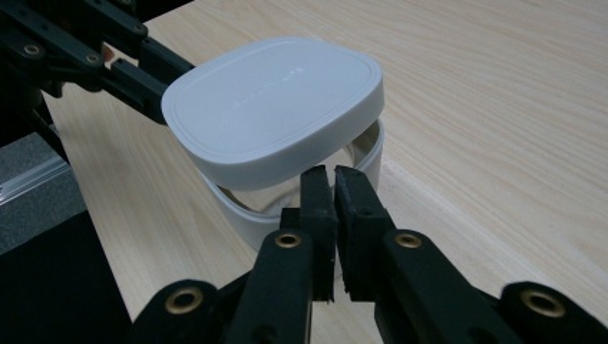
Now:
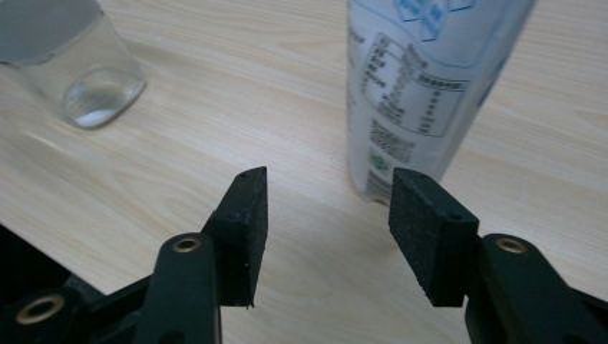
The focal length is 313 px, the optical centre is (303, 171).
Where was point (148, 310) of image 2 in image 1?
on the gripper
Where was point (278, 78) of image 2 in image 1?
hidden
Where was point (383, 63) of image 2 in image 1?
out of view
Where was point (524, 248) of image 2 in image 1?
on the gripper
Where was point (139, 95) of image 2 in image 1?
hidden
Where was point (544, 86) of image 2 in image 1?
out of view
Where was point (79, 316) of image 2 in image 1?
on the gripper
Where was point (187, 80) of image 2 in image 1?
hidden
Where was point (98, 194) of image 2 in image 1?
out of view
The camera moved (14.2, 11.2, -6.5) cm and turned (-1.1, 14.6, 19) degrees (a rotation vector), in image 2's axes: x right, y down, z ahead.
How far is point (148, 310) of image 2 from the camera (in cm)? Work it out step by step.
Match in image 1: it moves with the camera, so can't triangulate
Depth by eye ≈ 5.1 cm
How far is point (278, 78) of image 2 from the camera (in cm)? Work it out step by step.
Match in image 1: hidden, so can't triangulate
Depth by eye ≈ 27.0 cm
